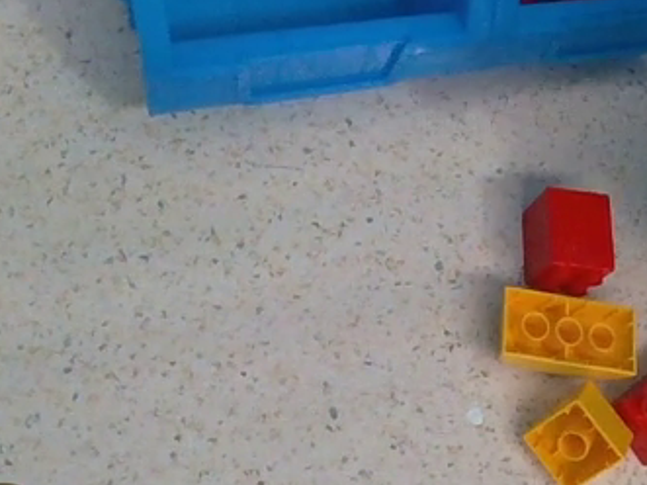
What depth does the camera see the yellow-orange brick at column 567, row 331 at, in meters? The yellow-orange brick at column 567, row 331 sits about 0.338 m away.
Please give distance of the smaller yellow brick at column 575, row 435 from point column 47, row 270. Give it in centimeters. Somewhere around 23.7 cm.
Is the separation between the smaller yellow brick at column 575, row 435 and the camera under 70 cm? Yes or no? yes
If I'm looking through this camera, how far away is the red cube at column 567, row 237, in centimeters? 33.6 cm or so.
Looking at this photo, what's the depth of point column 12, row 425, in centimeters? About 30.8 cm from the camera.
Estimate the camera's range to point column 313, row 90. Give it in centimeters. Roughly 35.0 cm.
